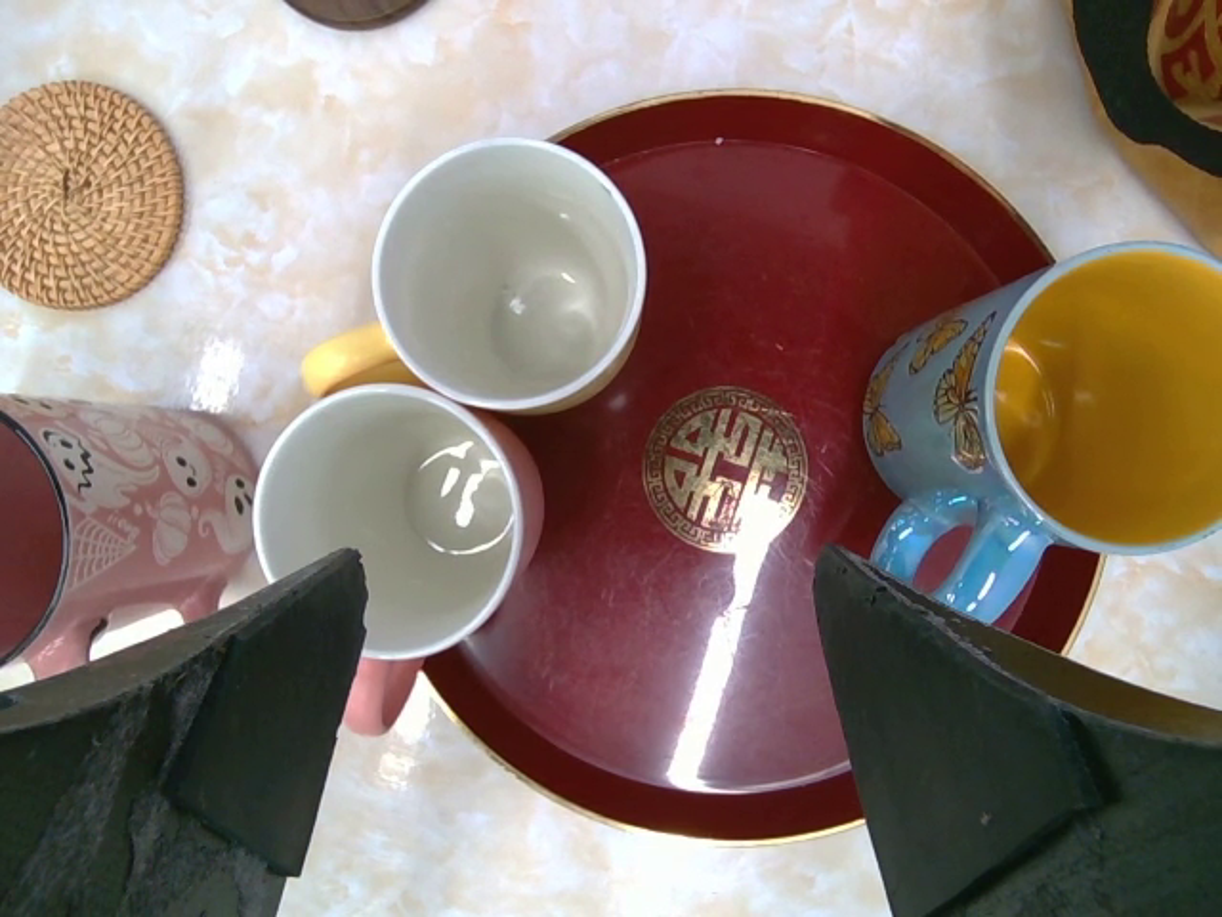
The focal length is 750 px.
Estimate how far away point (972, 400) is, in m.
0.210
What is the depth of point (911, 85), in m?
0.319
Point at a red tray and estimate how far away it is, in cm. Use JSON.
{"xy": [646, 677], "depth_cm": 32.2}
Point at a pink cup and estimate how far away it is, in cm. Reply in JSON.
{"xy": [409, 478], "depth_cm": 31.3}
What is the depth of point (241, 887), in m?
0.097
